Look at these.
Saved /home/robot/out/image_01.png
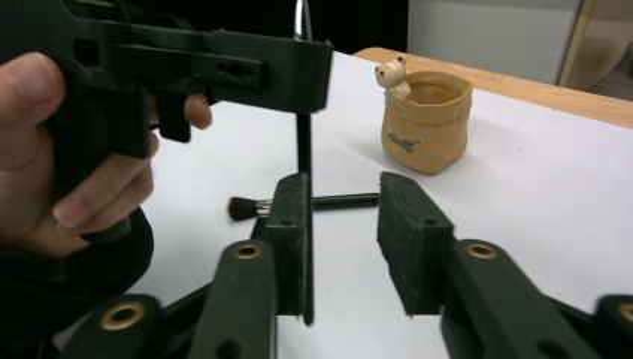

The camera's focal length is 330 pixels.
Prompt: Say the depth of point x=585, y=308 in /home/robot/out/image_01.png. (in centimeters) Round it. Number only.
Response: 20

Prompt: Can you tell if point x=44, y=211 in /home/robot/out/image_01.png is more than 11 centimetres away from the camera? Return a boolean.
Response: true

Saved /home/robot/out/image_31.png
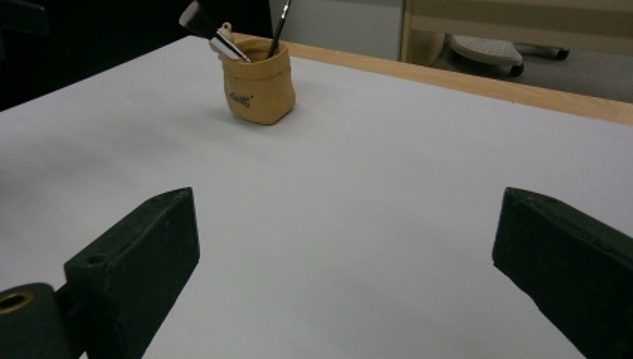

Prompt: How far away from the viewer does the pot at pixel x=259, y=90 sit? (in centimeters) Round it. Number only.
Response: 36

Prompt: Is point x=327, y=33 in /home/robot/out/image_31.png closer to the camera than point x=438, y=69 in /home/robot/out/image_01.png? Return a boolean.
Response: false

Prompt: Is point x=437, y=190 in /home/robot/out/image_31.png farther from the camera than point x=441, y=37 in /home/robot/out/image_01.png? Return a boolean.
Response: false

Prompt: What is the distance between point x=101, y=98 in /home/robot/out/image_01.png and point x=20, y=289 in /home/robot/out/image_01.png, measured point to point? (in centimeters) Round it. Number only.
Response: 13

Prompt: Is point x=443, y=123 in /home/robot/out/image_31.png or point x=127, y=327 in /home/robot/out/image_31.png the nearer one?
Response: point x=127, y=327 in /home/robot/out/image_31.png

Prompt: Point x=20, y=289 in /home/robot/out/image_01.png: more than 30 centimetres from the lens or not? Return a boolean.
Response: false

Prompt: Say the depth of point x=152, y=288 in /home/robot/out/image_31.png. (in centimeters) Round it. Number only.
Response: 7

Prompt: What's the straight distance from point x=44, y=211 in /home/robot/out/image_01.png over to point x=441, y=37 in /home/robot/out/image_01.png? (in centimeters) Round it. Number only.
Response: 166

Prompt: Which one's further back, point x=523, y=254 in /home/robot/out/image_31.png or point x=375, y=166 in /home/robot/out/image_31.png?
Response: point x=375, y=166 in /home/robot/out/image_31.png

